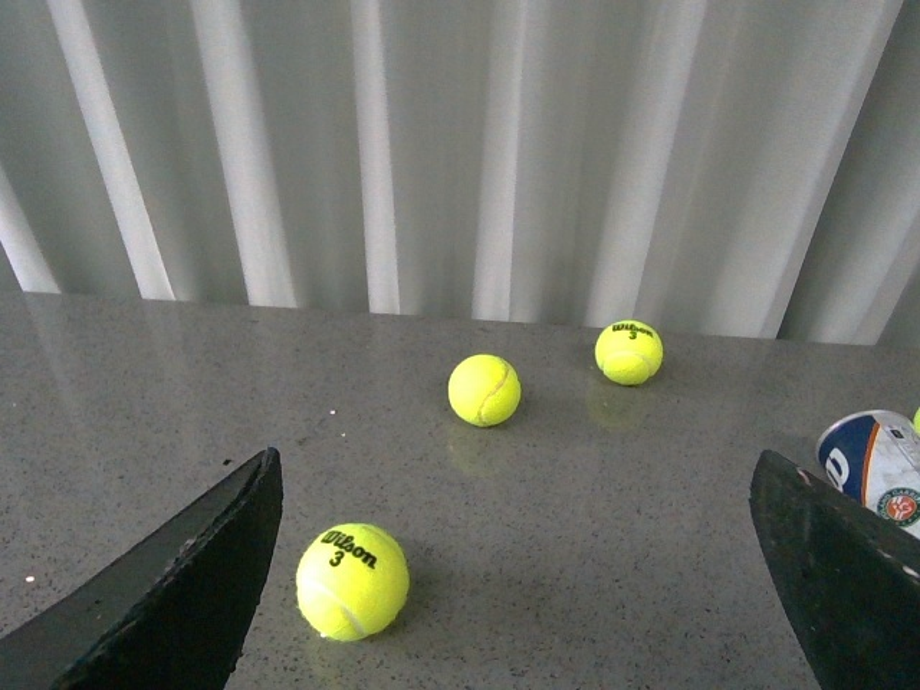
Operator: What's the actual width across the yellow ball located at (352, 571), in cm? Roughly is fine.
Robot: The real-world width of the yellow ball located at (352, 571) is close to 7cm.
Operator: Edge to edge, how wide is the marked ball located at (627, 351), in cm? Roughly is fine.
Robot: To grasp the marked ball located at (627, 351), the gripper must open about 7cm.
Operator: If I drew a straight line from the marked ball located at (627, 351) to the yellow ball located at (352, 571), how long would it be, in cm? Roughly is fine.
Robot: The estimated distance from the yellow ball located at (352, 571) to the marked ball located at (627, 351) is 37cm.
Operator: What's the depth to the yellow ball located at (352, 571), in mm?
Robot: The z-distance from the camera to the yellow ball located at (352, 571) is 324mm.
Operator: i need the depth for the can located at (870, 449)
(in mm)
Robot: The depth of the can located at (870, 449) is 393mm.
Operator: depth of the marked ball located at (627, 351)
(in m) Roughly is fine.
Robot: The estimated depth of the marked ball located at (627, 351) from the camera is 0.59m.
